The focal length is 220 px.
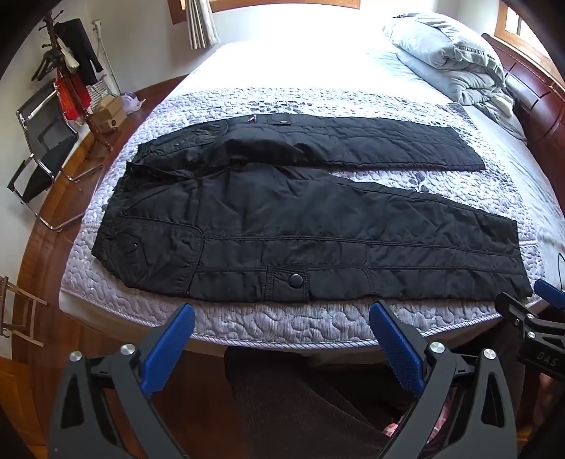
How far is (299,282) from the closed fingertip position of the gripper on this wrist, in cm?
14.1

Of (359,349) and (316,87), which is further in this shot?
(316,87)

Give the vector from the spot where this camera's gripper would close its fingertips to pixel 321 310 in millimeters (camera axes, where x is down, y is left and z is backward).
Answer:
(55, -49, -131)

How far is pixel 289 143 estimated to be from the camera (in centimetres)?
36.4

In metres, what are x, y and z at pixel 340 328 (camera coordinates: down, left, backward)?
(0.113, -0.073, -0.253)

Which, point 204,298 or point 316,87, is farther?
point 316,87

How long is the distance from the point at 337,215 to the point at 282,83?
0.652 metres

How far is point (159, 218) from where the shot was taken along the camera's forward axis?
31.5 cm

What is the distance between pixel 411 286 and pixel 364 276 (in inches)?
2.98

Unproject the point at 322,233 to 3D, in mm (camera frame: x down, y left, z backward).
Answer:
(-9, -56, -303)

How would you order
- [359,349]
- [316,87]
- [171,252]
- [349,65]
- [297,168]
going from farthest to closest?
[349,65]
[316,87]
[297,168]
[171,252]
[359,349]

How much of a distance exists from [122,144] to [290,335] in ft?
6.719

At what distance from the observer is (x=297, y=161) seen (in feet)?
1.212

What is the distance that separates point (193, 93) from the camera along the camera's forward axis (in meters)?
0.646

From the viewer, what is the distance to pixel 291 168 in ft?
1.188

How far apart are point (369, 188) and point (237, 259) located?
242mm

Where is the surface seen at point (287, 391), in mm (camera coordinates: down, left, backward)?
(205, -6, -241)

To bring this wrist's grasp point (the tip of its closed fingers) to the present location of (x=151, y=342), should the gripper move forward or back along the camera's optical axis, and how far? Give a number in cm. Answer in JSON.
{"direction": "back", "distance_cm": 5.9}

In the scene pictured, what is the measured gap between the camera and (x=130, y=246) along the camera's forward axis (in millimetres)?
290

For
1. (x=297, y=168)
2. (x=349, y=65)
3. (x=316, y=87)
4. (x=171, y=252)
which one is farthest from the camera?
(x=349, y=65)

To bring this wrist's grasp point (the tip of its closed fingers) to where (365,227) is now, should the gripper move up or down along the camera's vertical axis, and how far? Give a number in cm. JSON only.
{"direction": "up", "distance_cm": 5.3}

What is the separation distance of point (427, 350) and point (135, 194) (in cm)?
46.6

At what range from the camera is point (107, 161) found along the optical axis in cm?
128.1

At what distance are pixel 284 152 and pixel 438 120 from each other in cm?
63.5

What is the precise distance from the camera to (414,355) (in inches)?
2.55

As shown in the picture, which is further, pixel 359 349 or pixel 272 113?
pixel 272 113

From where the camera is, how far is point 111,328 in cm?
29.7
